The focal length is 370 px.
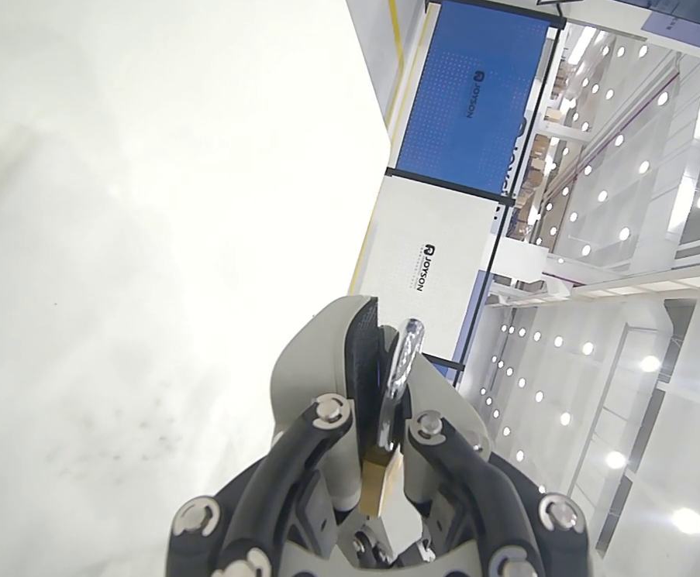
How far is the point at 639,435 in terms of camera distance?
165.98 inches

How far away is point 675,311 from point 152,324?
5886mm

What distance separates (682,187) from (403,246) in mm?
3697

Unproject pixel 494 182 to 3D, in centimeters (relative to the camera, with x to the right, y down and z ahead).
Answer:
(112.7, -83.3, 289.5)

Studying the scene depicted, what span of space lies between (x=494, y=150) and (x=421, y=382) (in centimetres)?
318.7

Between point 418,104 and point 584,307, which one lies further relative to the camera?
point 584,307

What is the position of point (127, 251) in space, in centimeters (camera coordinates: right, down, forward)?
(-11.6, -1.9, 20.7)

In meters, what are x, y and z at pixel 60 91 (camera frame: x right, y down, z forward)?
(-0.111, -0.075, 0.155)

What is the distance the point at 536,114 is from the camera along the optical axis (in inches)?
111.63

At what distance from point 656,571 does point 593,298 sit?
3708 millimetres

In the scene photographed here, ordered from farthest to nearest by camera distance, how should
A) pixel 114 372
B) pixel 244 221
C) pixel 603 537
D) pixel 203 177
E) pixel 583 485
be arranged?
pixel 583 485 > pixel 603 537 > pixel 244 221 > pixel 203 177 > pixel 114 372

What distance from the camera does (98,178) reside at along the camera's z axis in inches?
7.11

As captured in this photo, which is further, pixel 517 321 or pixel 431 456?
pixel 517 321

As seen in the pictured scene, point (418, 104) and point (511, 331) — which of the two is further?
point (511, 331)

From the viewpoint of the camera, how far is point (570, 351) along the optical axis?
217.03 inches

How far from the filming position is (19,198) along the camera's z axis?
15.1 cm

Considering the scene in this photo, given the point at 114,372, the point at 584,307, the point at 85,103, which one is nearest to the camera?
the point at 85,103

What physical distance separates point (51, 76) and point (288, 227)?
23.8 cm

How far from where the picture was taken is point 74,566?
0.224 meters

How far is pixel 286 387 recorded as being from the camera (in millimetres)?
109

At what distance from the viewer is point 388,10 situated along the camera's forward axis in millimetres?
2324

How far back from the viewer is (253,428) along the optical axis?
0.459 m

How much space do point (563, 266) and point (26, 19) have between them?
604.0 cm
